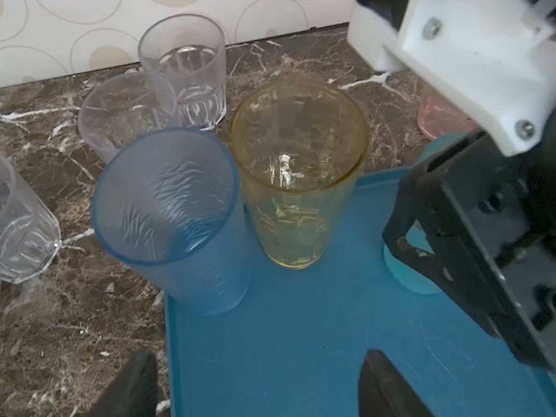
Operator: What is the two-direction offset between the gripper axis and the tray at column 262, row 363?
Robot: To center the tray at column 262, row 363 on the tool axis, the gripper moves 7 mm to the right and 161 mm down.
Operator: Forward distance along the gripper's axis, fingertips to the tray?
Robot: Estimated 124 mm.
